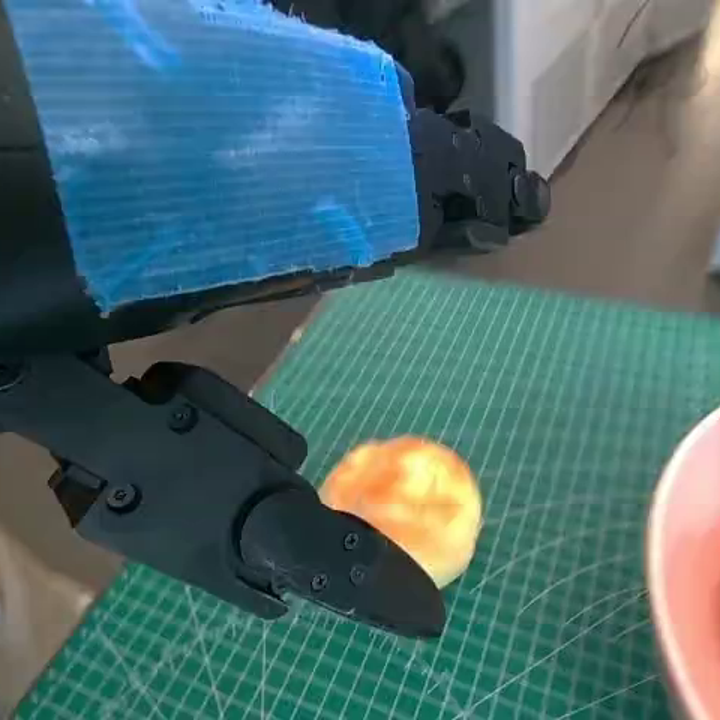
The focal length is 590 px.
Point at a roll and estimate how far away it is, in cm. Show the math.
Pixel: (408, 498)
Endpoints: (352, 448), (476, 541)
Size in the image = √((476 − 352)² + (541 − 448)²) = 155 px
Physical size ≈ 7.4 cm
Distance = focal length × physical size ÷ size in the image = 590 × 7.4 ÷ 155 = 28.2 cm
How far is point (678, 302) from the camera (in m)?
1.435
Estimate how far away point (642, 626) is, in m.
0.257
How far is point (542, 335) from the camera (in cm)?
39.6
